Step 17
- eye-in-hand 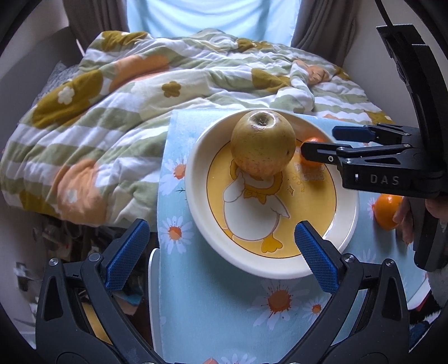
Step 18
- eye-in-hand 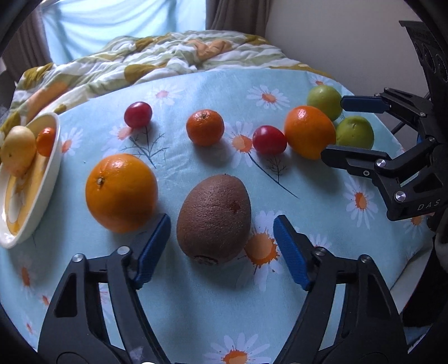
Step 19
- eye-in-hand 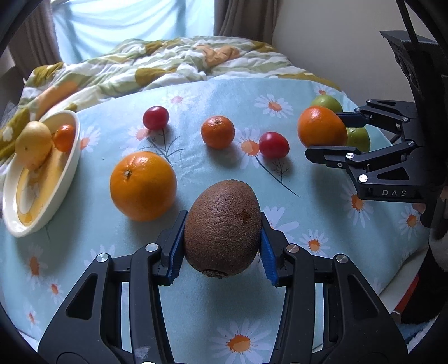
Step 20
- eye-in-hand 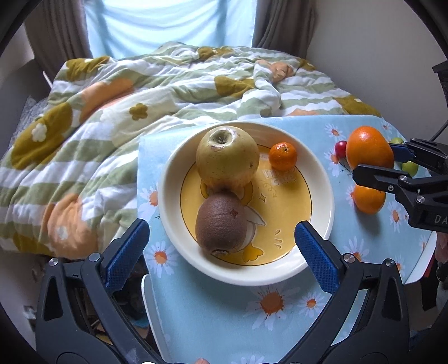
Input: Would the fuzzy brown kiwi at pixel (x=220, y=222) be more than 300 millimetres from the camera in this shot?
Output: no
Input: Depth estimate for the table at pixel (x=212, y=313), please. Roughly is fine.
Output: about 132 millimetres
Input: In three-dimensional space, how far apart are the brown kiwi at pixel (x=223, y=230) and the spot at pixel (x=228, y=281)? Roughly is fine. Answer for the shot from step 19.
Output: about 69 millimetres
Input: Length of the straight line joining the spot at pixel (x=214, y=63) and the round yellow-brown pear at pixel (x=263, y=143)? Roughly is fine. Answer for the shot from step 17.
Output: about 642 millimetres
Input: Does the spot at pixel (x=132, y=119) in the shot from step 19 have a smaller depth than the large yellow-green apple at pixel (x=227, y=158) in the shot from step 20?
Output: no
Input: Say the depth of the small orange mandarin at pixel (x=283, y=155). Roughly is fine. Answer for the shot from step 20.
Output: about 202 millimetres
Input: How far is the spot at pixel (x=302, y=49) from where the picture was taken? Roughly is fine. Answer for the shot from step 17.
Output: about 1005 millimetres
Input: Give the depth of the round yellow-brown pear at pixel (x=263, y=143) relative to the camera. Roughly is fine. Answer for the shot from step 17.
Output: about 152 millimetres
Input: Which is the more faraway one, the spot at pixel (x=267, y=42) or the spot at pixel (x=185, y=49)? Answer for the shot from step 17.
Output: the spot at pixel (x=267, y=42)
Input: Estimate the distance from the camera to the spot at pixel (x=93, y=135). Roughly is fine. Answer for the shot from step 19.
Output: about 192 millimetres
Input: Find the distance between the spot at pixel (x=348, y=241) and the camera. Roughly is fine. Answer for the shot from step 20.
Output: about 177 millimetres
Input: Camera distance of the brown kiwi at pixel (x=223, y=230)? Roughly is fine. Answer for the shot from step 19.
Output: about 88 millimetres
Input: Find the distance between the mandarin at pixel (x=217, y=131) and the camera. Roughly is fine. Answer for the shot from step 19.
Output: about 170 millimetres
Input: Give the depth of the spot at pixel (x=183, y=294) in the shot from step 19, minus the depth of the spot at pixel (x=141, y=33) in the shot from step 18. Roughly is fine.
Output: -773 millimetres
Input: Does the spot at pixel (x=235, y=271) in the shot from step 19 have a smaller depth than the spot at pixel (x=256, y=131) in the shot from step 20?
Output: yes
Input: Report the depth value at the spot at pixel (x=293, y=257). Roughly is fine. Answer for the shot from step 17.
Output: about 147 millimetres
